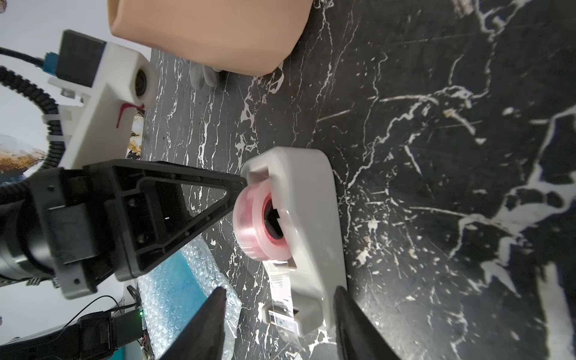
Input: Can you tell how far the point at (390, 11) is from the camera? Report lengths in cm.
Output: approximately 13.0 cm
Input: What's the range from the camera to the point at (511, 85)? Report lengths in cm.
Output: approximately 9.4 cm
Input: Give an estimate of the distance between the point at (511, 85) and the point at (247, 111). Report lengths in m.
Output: approximately 0.203 m
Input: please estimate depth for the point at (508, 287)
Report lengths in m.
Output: approximately 0.092 m
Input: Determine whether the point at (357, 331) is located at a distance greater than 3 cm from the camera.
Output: yes
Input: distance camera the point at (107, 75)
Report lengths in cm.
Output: approximately 12.1 cm
